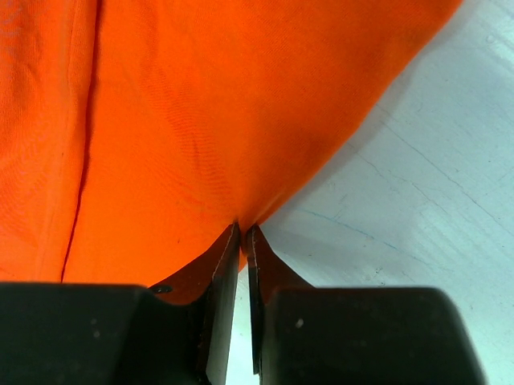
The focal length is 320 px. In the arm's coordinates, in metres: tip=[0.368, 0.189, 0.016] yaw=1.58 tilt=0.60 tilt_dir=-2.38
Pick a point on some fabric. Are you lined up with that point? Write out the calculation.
Fabric: at (163, 120)
Spot straight below the gripper: (244, 231)
Offset right in the picture ≈ -0.042 m
Offset up in the picture ≈ 0.048 m
Picture right, in the arm's axes = (cos(yaw), sin(yaw)) = (cos(1.58), sin(1.58)) = (-0.009, 1.000)
Picture up, in the arm's axes = (-sin(yaw), cos(yaw)) = (-1.000, -0.009)
Move = offset right × picture right + offset up × picture up = -0.042 × (-0.009, 1.000) + 0.048 × (-1.000, -0.009) = (-0.048, -0.042) m
New position = tip + move = (0.368, 0.189) + (-0.048, -0.042) = (0.320, 0.147) m
Length of the move = √((-0.048)² + (-0.042)²) = 0.064 m
Lined up (within 0.02 m)? 0.064 ≥ 0.02, so no
